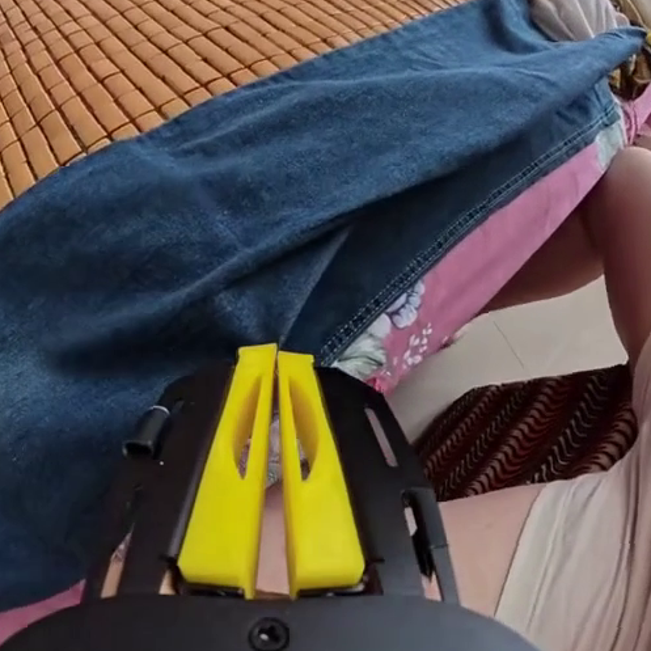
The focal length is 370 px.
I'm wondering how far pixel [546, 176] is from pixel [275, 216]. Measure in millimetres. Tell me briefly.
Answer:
Pixel [546, 176] lies at a distance from pixel [275, 216] of about 284 millimetres.
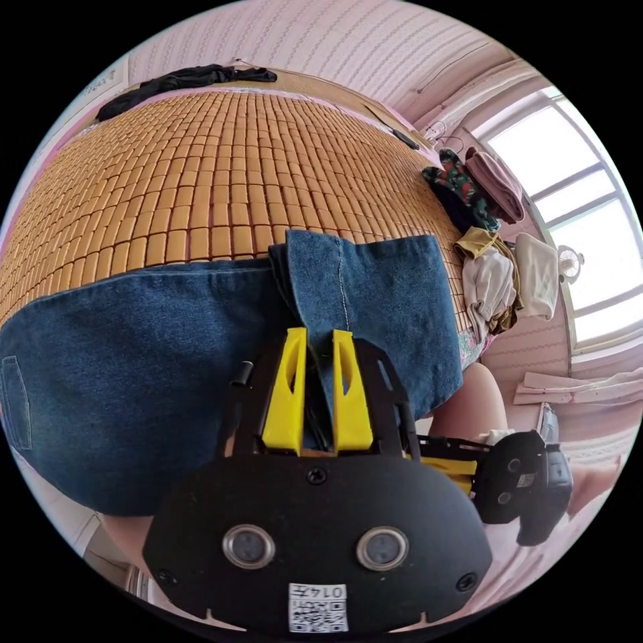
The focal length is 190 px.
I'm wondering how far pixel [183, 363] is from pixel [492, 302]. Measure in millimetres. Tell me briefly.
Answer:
Pixel [183, 363] lies at a distance from pixel [492, 302] of about 566 millimetres.
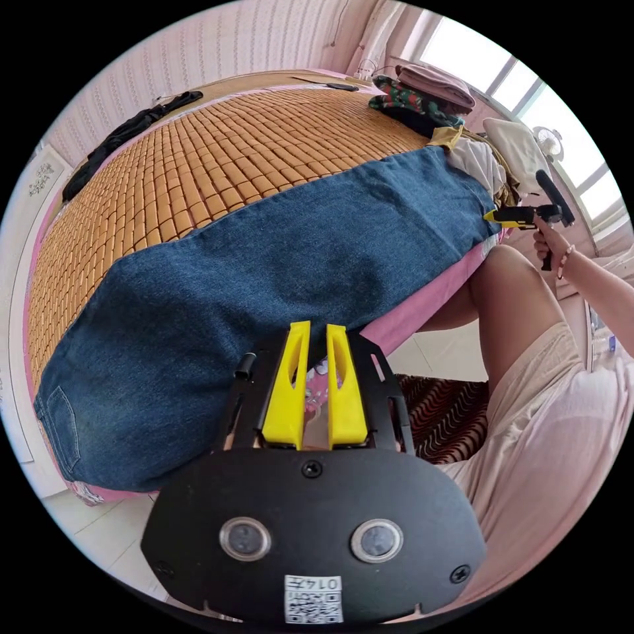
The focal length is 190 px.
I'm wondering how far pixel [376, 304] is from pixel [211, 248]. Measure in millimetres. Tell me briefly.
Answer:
Pixel [376, 304] lies at a distance from pixel [211, 248] of about 178 millimetres.
